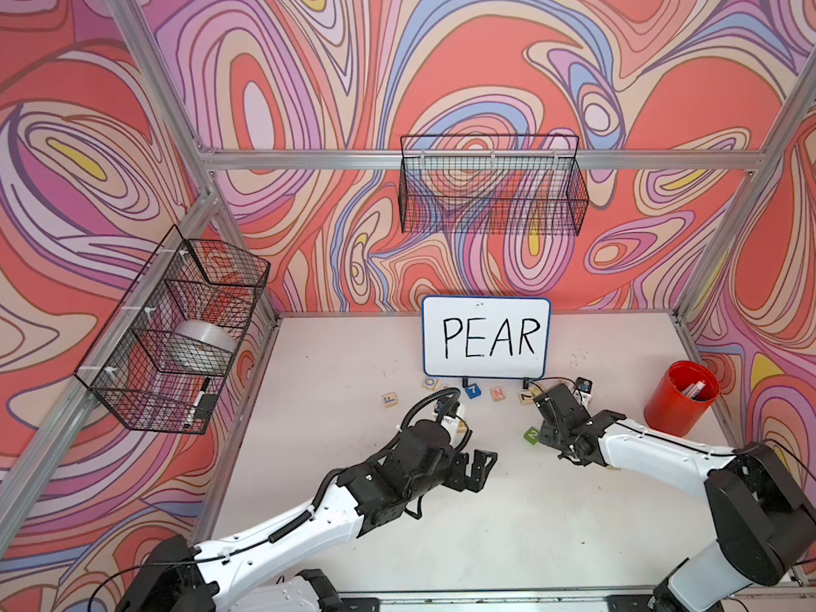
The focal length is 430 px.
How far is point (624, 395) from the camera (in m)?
1.056
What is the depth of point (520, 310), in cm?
99.0
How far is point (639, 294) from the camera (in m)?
1.236
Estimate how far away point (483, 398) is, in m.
1.049
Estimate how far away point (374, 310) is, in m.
1.256
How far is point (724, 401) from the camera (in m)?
1.086
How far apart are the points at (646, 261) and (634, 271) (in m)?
0.038
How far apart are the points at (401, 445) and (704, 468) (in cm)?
37.4
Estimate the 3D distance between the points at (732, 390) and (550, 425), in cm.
59.9
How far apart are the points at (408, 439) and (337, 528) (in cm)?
13.9
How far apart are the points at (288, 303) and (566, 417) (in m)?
0.881
